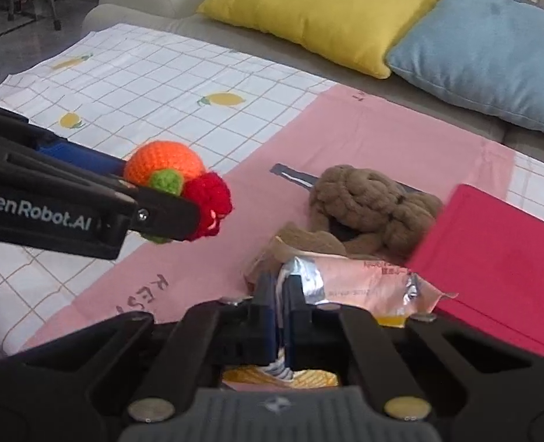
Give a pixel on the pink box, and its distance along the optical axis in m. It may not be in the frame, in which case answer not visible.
509,272, 0.236 meters
